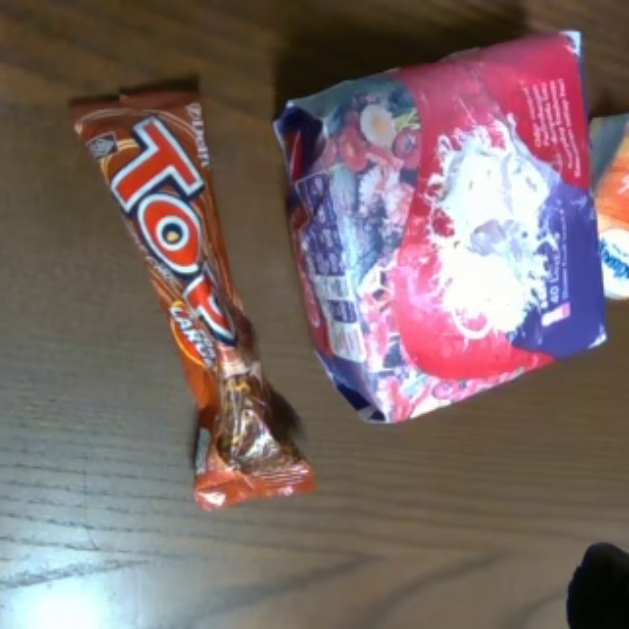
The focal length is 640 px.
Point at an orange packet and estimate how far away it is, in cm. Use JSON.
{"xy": [140, 130], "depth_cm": 23.4}
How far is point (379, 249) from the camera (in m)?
0.232
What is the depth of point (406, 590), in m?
0.337
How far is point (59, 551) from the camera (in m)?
0.277
